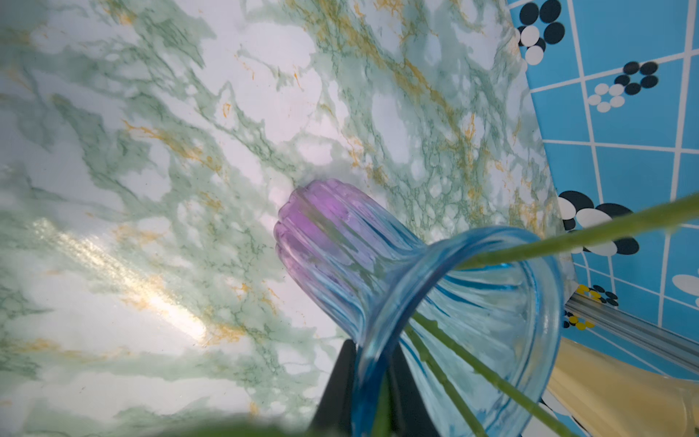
Distance of the spot at pixel (351, 341) from the lens?
=> I'd estimate 9.6 cm.
Camera distance of the spot at pixel (225, 390)?
=> I'd say 27.5 cm.
Of the spot at pixel (196, 288) and the spot at pixel (319, 318), which one is farther from the camera?
=> I think the spot at pixel (319, 318).
If you stretched a string from the spot at pixel (636, 19) straight to the spot at pixel (319, 318), how long would it be?
=> It comes to 48.7 cm.
Depth-wise, the spot at pixel (384, 110) or the spot at pixel (303, 87): which comes first?
=> The spot at pixel (303, 87) is in front.
How much is the distance from the spot at pixel (196, 288) to the spot at pixel (225, 390)?
=> That's roughly 12.1 cm.
Let me know whether the spot at pixel (636, 19) is farther from the camera than 20 cm. Write 1 for yes and 0 for no.
=> 1
Can you estimate how far the spot at pixel (303, 87) is from the spot at pixel (351, 341)?
=> Roughly 24.1 cm in a straight line.
